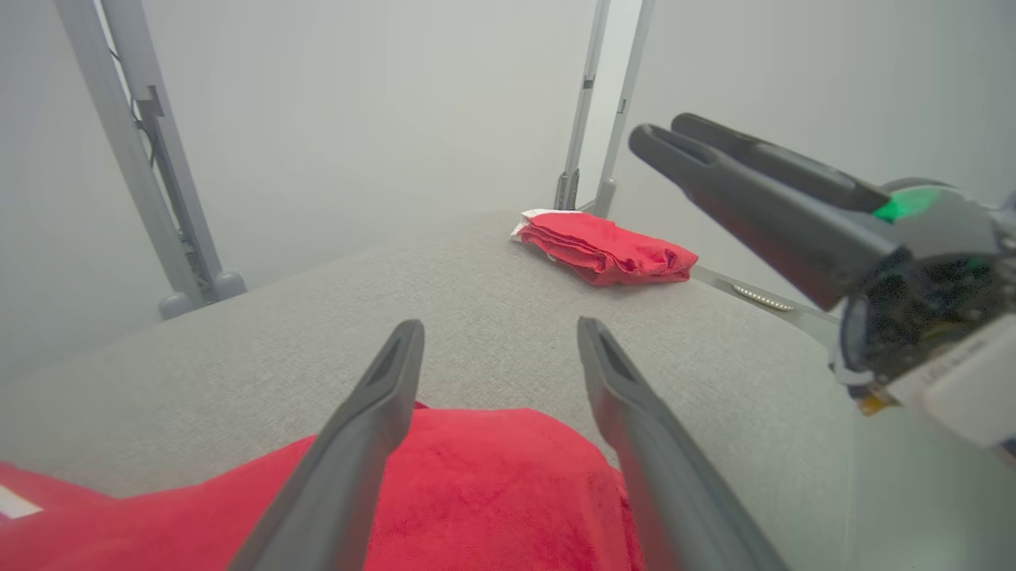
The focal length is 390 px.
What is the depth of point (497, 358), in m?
0.30
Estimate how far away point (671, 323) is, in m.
0.37
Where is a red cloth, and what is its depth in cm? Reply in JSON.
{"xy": [615, 256], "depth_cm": 37.2}
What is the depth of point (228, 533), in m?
0.15
